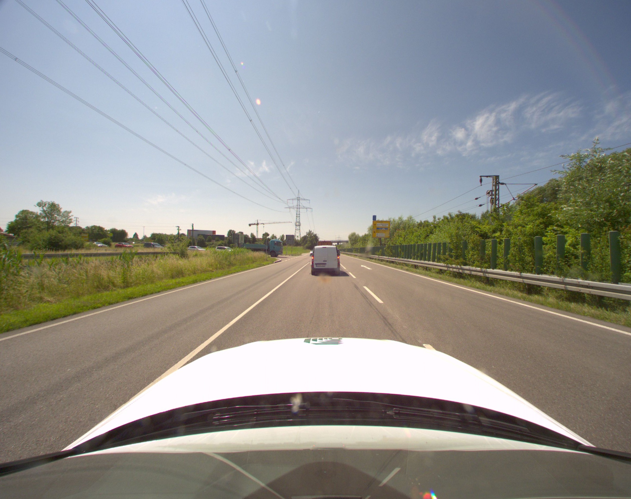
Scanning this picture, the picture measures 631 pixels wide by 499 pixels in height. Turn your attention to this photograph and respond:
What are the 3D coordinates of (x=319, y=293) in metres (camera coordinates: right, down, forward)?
(-0.03, 1.54, 8.10)

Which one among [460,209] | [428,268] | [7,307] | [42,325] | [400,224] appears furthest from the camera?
[400,224]

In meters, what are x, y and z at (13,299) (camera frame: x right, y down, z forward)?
(-8.19, 1.35, 6.32)

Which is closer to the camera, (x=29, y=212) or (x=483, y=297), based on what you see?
(x=483, y=297)

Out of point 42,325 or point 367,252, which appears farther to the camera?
point 367,252

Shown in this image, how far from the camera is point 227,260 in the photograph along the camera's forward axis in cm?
2029

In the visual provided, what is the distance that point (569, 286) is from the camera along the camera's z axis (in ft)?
20.6

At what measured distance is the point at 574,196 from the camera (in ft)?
31.8

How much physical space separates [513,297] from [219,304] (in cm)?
879

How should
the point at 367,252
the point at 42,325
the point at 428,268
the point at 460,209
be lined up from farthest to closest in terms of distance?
the point at 367,252
the point at 460,209
the point at 428,268
the point at 42,325

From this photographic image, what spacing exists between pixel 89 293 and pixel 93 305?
7.82ft

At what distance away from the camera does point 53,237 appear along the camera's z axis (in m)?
41.0

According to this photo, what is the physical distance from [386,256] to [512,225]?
13972mm

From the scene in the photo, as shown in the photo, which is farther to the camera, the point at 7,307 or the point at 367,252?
the point at 367,252

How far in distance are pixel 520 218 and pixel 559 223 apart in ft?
9.12

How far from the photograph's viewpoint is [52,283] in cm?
790

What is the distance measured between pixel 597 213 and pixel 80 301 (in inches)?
663

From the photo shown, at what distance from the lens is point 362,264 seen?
23.8m

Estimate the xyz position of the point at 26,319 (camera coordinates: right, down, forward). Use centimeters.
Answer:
(-630, 151, 507)

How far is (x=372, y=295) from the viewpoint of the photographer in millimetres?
7737

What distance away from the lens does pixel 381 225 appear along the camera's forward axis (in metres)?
34.8

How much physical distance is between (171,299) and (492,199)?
2691 centimetres

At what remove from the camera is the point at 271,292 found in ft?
27.7
